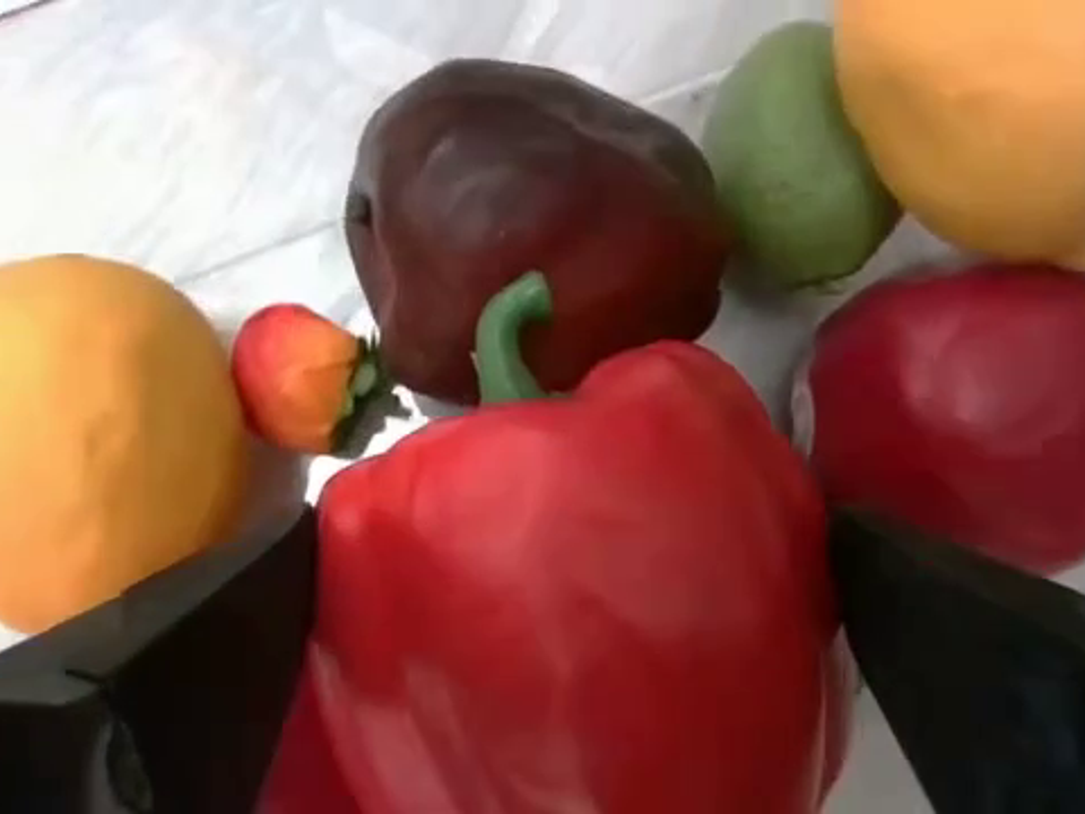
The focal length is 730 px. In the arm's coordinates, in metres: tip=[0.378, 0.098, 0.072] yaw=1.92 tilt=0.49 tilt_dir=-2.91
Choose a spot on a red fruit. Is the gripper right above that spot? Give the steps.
Red fruit: at (993, 421)
Where the gripper would land: (574, 541)
Error right in the image ≈ 0.076 m
Error up in the image ≈ 0.020 m
Image right, in the arm's axes = (cos(yaw), sin(yaw)) = (cos(1.92), sin(1.92)) = (-0.342, 0.940)
Image up, in the arm's axes = (-sin(yaw), cos(yaw)) = (-0.940, -0.342)
Move = error right × image right + error up × image up = 0.076 × (-0.342, 0.940) + 0.020 × (-0.940, -0.342) = (-0.045, 0.065) m
New position = tip + move = (0.378, 0.098) + (-0.045, 0.065) = (0.333, 0.163) m
Distance to move = √((-0.045)² + 0.065²) = 0.079 m
Lined up (within 0.02 m)? 0.079 ≥ 0.02, so no
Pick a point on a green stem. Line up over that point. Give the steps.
Green stem: at (523, 306)
Where the gripper would land: (574, 541)
Error right in the image ≈ -0.007 m
Error up in the image ≈ 0.038 m
Image right, in the arm's axes = (cos(yaw), sin(yaw)) = (cos(1.92), sin(1.92)) = (-0.342, 0.940)
Image up, in the arm's axes = (-sin(yaw), cos(yaw)) = (-0.940, -0.342)
Move = error right × image right + error up × image up = -0.007 × (-0.342, 0.940) + 0.038 × (-0.940, -0.342) = (-0.033, -0.020) m
New position = tip + move = (0.378, 0.098) + (-0.033, -0.020) = (0.345, 0.078) m
Distance to move = √((-0.033)² + (-0.020)²) = 0.039 m
Lined up already (within 0.02 m)? 0.039 ≥ 0.02, so no
